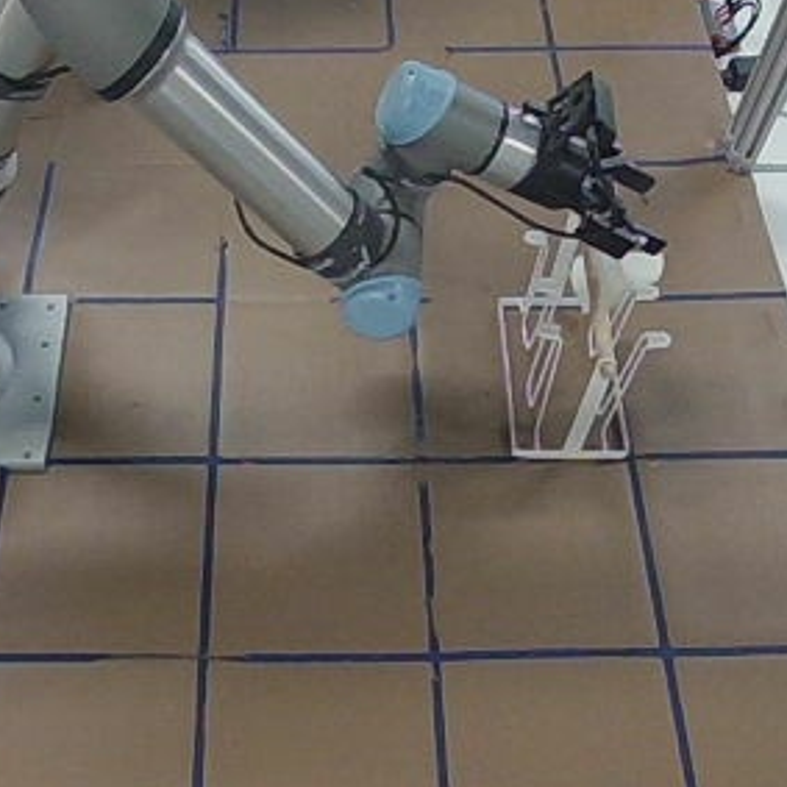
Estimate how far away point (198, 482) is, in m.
1.168
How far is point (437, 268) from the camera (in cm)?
132.2
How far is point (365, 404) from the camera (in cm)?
122.0
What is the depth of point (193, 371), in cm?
124.8
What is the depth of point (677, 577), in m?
1.101
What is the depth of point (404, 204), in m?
1.016
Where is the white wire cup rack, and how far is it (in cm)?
(563, 399), 121.2 cm
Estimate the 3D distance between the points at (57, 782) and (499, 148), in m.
0.748
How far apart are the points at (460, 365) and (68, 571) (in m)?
0.524
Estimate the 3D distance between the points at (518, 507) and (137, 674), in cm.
45.5
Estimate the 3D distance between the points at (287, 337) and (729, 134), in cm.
66.9
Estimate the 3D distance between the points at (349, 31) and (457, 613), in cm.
96.6
